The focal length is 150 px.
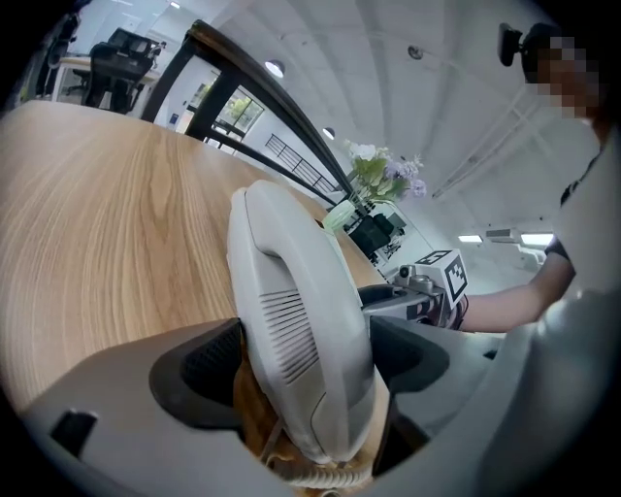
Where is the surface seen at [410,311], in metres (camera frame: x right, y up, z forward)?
(0.125, -0.077, 0.150)

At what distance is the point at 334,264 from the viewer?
7.6cm

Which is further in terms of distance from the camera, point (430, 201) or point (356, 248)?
point (430, 201)

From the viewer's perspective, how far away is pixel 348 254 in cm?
52.1

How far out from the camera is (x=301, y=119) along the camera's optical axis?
46.3 centimetres

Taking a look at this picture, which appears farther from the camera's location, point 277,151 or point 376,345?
point 277,151

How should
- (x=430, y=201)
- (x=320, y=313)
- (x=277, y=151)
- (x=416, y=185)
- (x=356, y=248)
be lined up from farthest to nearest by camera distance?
(x=277, y=151)
(x=430, y=201)
(x=356, y=248)
(x=416, y=185)
(x=320, y=313)

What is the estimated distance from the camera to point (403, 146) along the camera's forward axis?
134.65 inches

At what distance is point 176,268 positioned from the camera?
0.09 m

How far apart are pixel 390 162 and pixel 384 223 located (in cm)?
193.1

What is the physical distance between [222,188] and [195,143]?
19.5 centimetres

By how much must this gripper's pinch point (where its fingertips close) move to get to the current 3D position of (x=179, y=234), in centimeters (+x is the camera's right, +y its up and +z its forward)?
(-12.8, 6.6, 0.0)

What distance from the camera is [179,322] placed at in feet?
0.24

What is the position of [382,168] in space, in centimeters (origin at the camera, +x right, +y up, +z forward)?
(17.7, 19.1, 30.6)

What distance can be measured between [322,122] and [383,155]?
638.7 cm

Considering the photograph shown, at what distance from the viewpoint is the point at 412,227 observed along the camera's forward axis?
4438mm

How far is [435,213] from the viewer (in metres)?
4.03

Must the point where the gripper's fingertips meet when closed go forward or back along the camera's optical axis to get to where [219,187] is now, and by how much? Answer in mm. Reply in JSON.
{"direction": "forward", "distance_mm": 101}

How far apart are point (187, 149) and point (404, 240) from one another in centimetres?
564.7

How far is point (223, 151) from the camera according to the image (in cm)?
33.5

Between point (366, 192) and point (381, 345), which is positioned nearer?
point (381, 345)

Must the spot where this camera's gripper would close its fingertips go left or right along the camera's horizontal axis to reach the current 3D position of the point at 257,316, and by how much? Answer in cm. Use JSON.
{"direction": "left", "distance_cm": 3.6}

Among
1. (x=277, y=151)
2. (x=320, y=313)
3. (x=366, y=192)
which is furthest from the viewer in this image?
(x=277, y=151)

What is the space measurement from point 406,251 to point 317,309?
5.64 m

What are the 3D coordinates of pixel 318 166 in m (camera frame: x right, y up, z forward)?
(0.403, 3.281, 5.461)

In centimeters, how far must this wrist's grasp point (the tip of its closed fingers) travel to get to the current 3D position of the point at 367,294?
13.7

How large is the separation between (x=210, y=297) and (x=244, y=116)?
7026 mm
